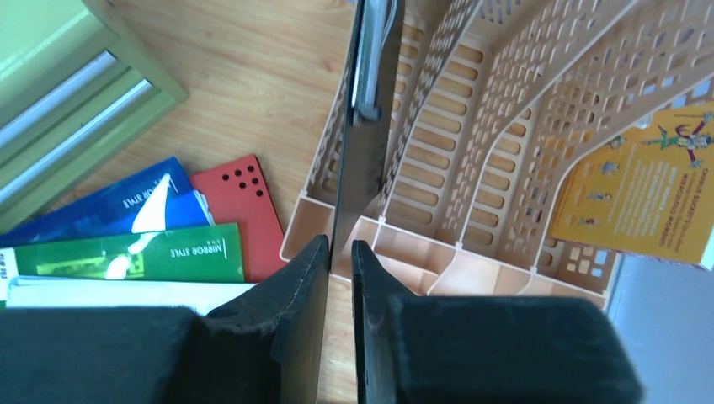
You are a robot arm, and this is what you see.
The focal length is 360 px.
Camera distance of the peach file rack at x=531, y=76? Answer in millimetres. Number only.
319
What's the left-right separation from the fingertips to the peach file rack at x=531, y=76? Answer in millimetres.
right: 164
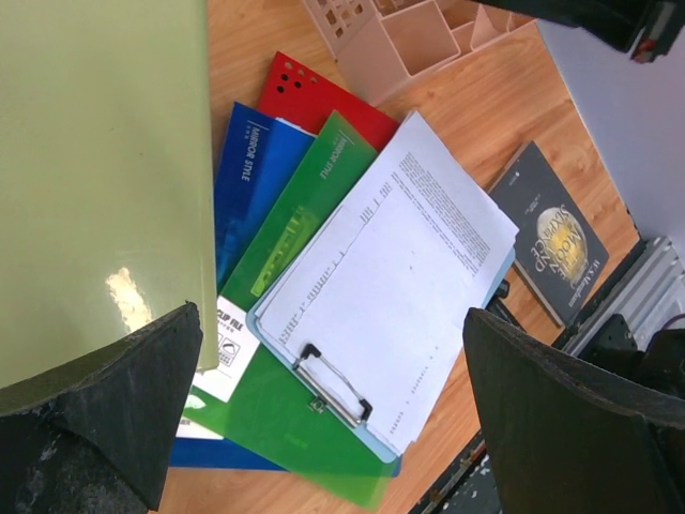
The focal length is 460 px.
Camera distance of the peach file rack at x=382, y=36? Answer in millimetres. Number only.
448
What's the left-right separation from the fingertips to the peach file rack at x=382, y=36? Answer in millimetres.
right: 45
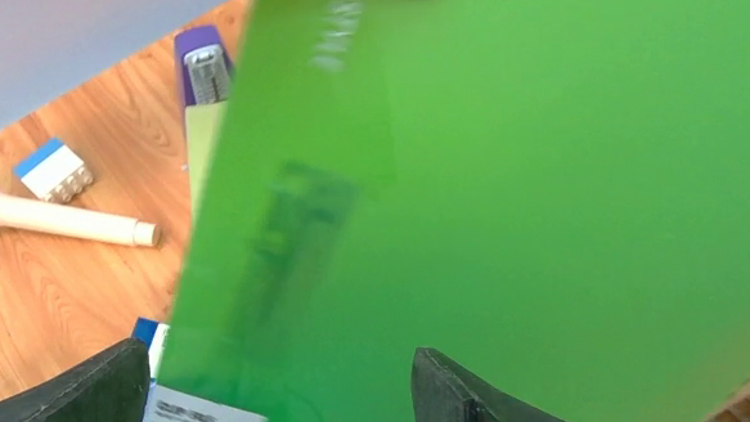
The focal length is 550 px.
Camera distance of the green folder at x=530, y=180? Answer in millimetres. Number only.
185
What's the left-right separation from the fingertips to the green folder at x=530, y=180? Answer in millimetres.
right: 83
